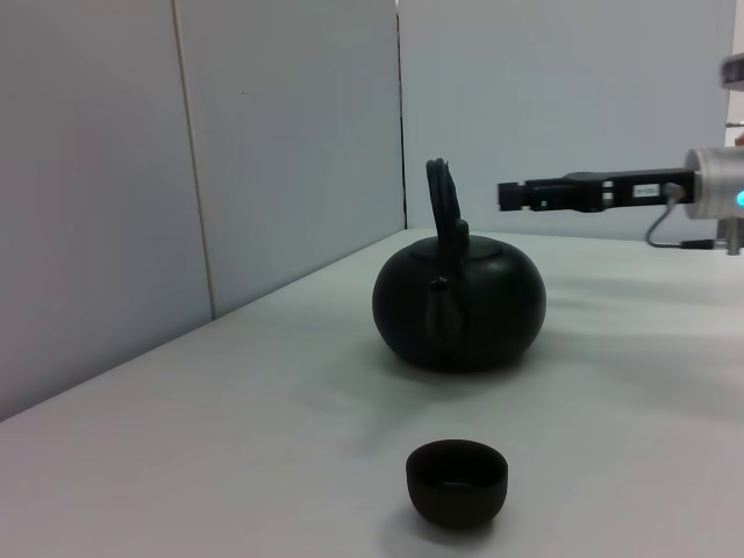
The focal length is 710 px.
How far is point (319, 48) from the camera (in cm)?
79.2
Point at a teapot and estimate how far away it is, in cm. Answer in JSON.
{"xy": [459, 305], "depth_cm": 48.5}
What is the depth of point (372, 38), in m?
0.89
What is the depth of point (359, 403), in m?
0.50
